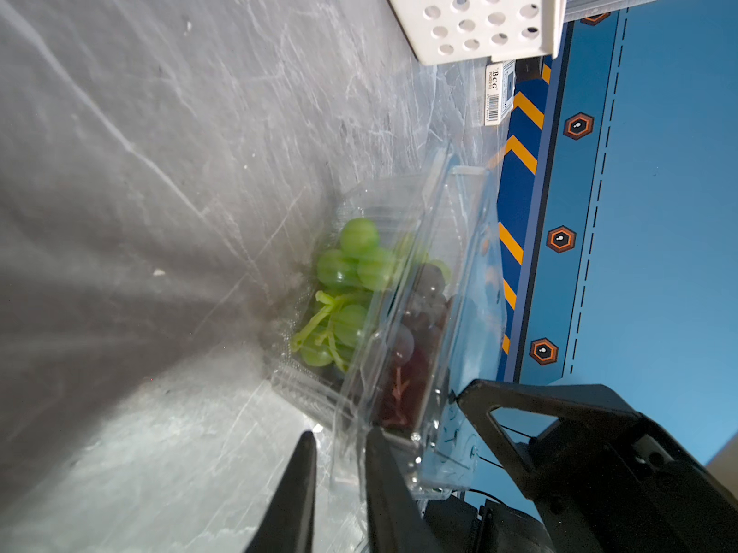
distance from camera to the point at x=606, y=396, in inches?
Estimated at 6.4in.
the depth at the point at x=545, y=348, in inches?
About 23.3in from the camera.
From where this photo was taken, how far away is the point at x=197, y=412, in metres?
The point at x=197, y=412 sits about 0.107m away.
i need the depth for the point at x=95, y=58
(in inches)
I'd say 2.7in.
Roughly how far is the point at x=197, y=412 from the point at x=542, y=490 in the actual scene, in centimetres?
Looks like 17.3cm.
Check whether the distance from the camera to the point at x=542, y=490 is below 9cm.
No.
